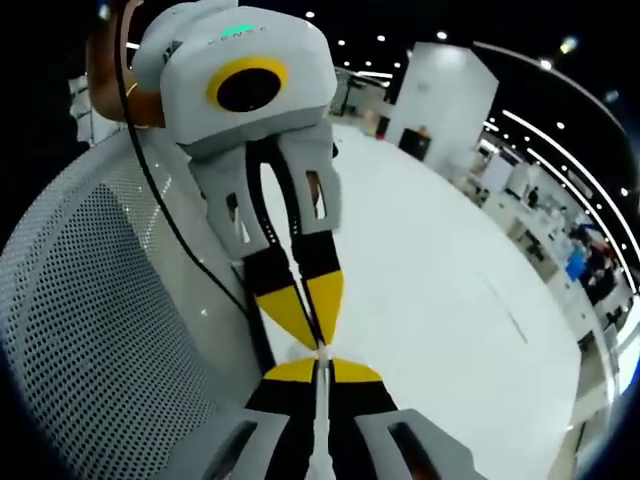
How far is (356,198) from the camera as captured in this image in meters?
0.56

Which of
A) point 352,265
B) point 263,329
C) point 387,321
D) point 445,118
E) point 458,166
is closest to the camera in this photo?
point 263,329

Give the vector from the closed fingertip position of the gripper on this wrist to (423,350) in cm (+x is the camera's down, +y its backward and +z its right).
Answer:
(10.4, -14.9, 14.8)

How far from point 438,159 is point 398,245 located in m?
1.96

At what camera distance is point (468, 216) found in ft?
2.44

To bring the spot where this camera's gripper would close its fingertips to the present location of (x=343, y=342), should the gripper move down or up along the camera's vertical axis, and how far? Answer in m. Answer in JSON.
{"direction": "down", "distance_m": 0.071}

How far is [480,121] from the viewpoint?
1.47 metres

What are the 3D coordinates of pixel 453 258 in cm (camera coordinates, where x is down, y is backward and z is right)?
(2.5, -47.6, 34.5)

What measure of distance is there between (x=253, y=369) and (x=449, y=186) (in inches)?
47.94

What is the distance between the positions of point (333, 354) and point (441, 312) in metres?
0.23

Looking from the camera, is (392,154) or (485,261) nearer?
(485,261)

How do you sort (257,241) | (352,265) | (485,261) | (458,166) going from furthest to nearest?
(458,166) → (485,261) → (352,265) → (257,241)

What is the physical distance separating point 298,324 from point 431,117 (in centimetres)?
225.7

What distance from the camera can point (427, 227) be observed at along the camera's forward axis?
55.3cm

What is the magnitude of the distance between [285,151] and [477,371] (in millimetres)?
432

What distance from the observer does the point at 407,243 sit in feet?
1.53

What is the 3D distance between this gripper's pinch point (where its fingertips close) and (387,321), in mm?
207

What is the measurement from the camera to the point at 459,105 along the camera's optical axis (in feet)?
4.53

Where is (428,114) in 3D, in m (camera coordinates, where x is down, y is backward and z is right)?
(-1.340, -1.582, 1.058)

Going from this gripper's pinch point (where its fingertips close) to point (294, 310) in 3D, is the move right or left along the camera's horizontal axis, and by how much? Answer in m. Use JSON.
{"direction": "left", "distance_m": 0.028}

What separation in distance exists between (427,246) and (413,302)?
0.657ft

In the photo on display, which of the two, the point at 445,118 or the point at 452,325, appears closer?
the point at 452,325

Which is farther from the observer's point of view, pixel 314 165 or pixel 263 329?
pixel 263 329

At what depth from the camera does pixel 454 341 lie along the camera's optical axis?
29.6 centimetres

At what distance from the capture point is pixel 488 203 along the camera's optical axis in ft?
5.86

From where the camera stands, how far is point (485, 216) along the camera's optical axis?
85.6 cm

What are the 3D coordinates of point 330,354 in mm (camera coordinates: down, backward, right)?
(137, -250, 11)
